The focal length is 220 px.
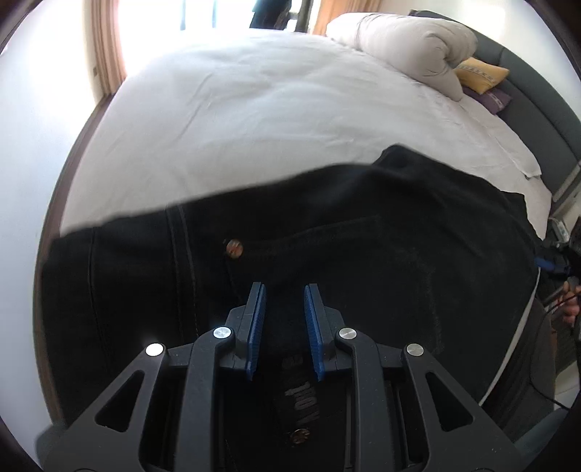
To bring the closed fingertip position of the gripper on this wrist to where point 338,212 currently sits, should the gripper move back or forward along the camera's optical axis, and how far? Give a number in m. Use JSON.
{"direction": "forward", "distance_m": 0.040}

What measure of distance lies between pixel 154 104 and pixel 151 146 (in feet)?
0.398

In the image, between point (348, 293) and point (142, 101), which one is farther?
point (142, 101)

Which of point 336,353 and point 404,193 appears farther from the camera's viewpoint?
point 404,193

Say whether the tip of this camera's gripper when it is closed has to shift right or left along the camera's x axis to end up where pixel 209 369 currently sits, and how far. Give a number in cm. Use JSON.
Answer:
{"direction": "left", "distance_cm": 2.3}

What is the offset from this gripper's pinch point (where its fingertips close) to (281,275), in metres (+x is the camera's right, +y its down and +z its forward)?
(-0.002, -0.010, 0.014)

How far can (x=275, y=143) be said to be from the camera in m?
0.221

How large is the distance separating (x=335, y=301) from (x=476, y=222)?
0.223 m

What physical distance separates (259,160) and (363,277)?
139 mm

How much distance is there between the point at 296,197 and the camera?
176mm

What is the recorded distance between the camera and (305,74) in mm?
397

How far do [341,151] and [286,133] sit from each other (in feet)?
0.213

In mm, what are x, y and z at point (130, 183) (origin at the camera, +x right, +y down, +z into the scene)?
(-140, -48, 165)

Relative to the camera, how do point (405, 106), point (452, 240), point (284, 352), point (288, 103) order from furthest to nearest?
1. point (405, 106)
2. point (288, 103)
3. point (452, 240)
4. point (284, 352)

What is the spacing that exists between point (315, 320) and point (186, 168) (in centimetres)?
17.0

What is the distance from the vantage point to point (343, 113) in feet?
0.985

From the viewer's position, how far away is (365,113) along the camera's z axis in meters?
0.325

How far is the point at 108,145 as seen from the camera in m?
0.188

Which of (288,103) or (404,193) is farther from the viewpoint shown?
(288,103)

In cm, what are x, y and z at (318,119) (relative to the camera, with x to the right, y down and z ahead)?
(4.4, -15.8, 27.1)

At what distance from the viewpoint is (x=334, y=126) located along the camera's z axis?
268mm

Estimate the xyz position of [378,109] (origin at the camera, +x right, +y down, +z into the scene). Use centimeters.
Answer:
(17.7, -24.2, 35.4)

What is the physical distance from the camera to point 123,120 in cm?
21.7

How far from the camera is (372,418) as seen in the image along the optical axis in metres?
0.039

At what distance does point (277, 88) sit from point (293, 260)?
12.27 inches

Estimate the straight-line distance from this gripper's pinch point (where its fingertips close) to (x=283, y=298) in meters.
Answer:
0.008

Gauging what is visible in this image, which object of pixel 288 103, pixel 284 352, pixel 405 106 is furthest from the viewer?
pixel 405 106
